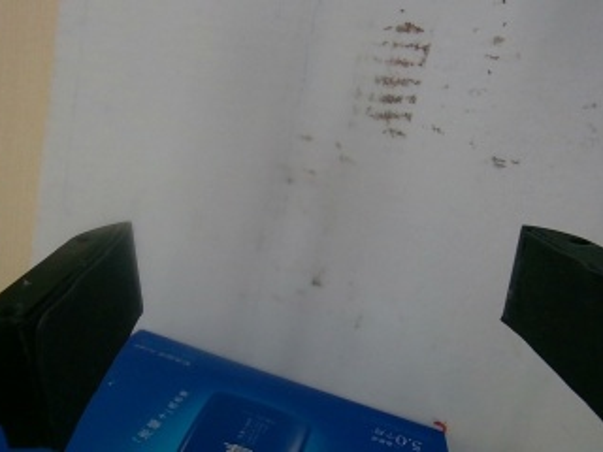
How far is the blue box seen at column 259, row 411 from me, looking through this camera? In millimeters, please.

261 millimetres.

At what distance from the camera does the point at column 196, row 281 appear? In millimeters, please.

316 millimetres.

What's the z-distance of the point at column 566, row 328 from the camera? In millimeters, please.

77 millimetres.

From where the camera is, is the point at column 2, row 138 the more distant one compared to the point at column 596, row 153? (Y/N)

Y.

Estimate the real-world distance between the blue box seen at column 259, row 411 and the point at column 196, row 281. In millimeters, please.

108 millimetres.

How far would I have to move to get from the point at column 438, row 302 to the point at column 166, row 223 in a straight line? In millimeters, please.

208 millimetres.

